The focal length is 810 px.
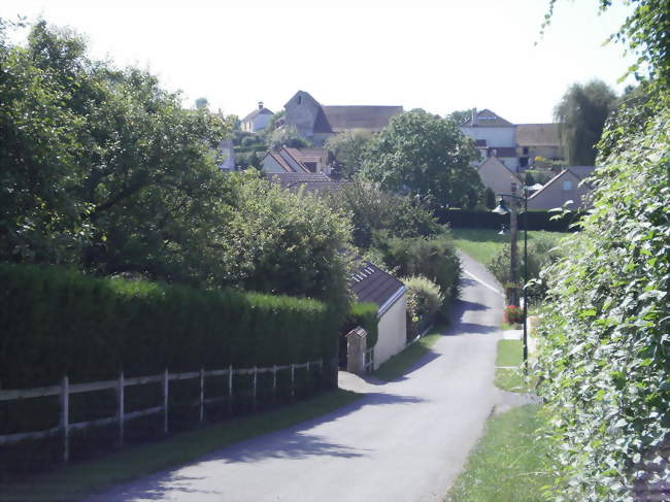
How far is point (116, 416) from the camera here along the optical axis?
41.3 feet

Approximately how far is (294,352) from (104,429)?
33.2ft

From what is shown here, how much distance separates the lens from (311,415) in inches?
814

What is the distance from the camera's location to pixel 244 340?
17.9m

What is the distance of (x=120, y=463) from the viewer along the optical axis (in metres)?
11.5

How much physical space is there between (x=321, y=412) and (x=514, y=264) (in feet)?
129

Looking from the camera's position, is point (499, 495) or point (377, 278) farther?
point (377, 278)

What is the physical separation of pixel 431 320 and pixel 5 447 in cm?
4563

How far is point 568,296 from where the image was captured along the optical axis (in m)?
7.07

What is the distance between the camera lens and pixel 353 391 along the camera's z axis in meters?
28.2

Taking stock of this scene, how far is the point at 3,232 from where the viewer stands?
12102mm

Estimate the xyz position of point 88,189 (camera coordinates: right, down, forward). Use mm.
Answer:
(-5150, -1290, 16953)

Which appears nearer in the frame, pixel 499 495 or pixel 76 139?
pixel 499 495

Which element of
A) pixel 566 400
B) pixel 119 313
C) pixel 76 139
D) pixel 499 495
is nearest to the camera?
pixel 566 400

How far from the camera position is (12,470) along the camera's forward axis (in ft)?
32.4

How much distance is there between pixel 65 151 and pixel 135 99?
5.16 m

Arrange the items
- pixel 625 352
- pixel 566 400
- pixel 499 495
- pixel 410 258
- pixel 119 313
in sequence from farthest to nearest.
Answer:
1. pixel 410 258
2. pixel 119 313
3. pixel 499 495
4. pixel 566 400
5. pixel 625 352

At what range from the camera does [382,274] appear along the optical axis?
145 feet

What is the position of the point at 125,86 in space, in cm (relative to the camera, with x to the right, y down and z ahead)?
(-496, -390, 1923)

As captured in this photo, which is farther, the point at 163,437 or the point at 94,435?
the point at 163,437

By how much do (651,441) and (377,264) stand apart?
47.0m

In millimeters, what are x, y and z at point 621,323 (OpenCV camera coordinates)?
(1963, 495, 5578)

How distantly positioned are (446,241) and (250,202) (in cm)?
3522
